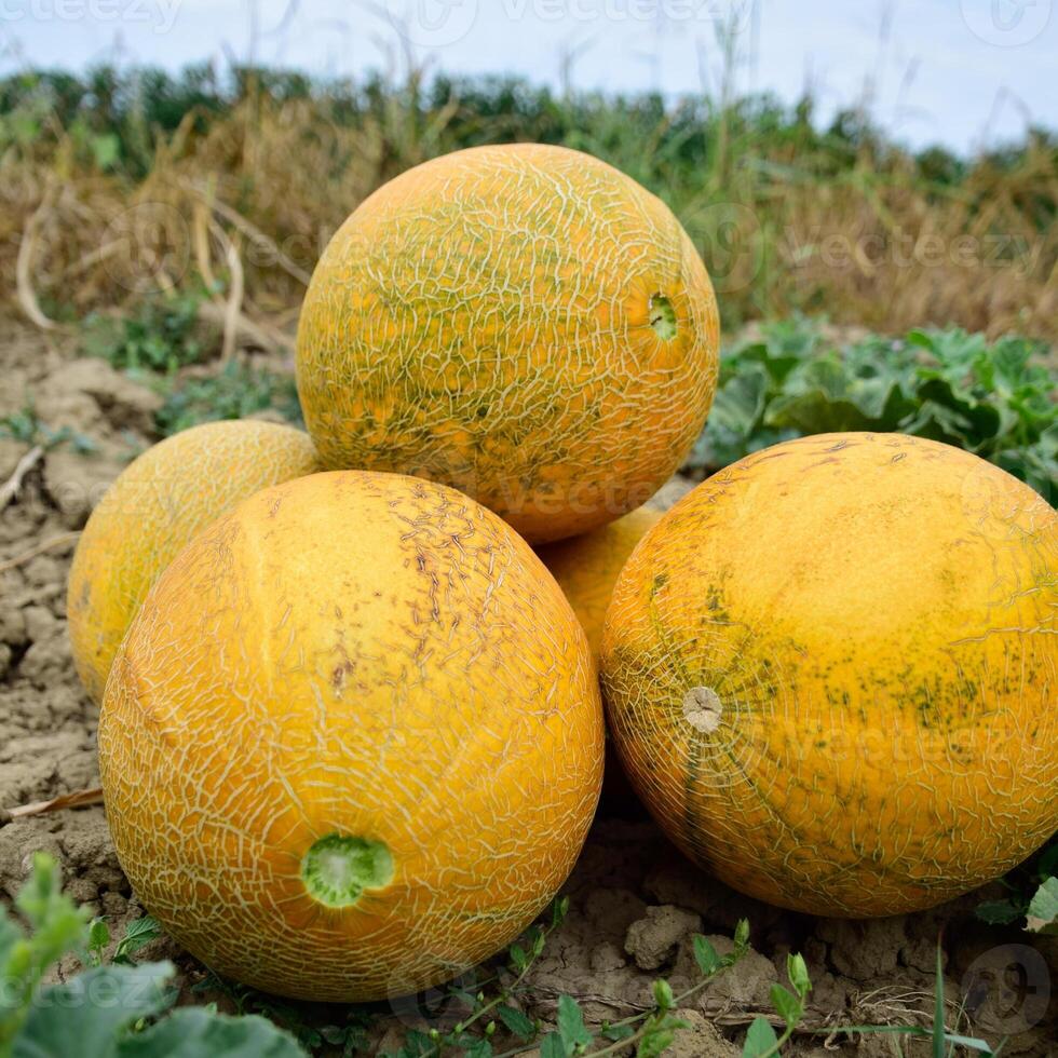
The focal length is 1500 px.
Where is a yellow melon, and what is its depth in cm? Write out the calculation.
Position in the image: (350, 740)
Endpoints: (272, 990), (432, 485)
Span in pixels = sqrt((432 - 272)^2 + (990 - 485)^2) = 530 px
Real span ≈ 19.2 cm
Distance = focal length * real span / span in pixels = 1500 * 19.2 / 530 = 54.3 cm
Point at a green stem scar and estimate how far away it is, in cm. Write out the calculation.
Position in the image: (344, 869)
Endpoints: (301, 878), (392, 859)
Span in pixels = sqrt((392 - 301)^2 + (878 - 859)^2) = 93 px
Real span ≈ 3.2 cm
Distance = focal length * real span / span in pixels = 1500 * 3.2 / 93 = 51.6 cm
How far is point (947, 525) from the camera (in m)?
0.566
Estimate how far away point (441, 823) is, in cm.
53.2
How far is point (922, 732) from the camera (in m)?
0.550
